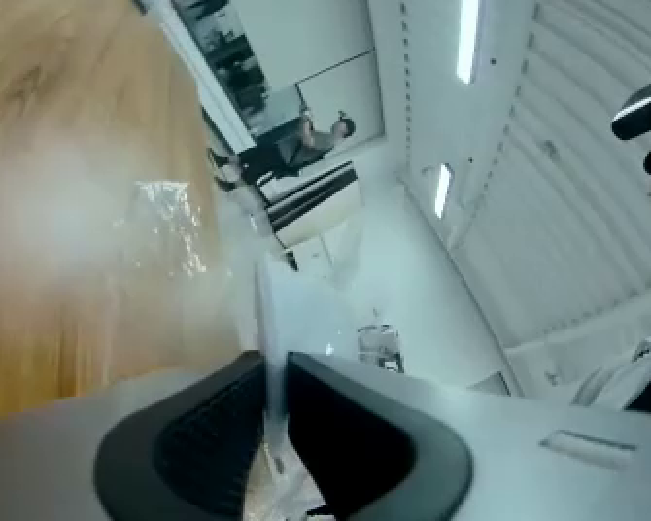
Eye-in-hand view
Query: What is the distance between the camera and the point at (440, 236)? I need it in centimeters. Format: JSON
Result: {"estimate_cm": 469.7}
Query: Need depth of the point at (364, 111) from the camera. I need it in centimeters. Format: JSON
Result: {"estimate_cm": 433.0}
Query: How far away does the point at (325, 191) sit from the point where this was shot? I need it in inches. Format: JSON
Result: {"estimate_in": 195.8}
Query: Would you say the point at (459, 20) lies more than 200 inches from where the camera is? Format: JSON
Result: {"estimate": false}
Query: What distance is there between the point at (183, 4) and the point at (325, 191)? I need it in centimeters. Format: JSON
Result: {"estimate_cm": 353.0}
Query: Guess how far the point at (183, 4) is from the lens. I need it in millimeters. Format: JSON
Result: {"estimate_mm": 2032}
